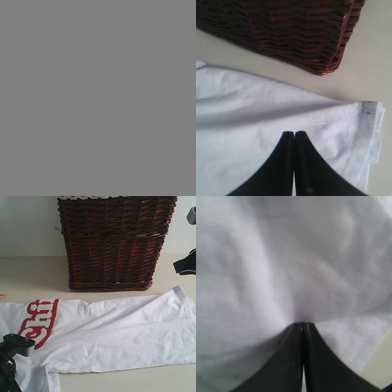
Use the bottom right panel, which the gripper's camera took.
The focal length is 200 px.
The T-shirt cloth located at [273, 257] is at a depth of 0.100 meters.
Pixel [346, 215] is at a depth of 0.100 meters.
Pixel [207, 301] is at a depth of 0.097 meters.
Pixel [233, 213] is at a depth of 0.086 meters.
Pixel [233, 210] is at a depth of 0.086 meters.
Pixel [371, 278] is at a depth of 0.117 meters.
